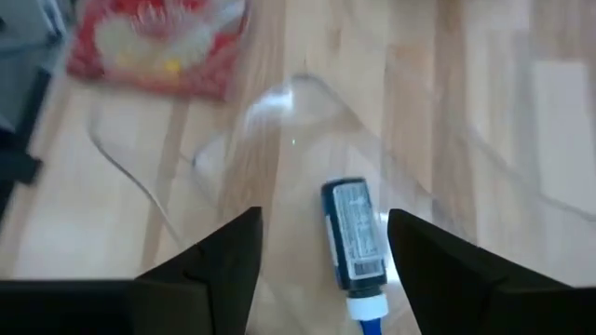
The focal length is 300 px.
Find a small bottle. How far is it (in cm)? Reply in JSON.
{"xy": [354, 236], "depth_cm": 20.6}
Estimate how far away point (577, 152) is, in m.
0.249
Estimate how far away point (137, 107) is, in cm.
28.4
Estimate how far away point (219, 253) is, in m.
0.071
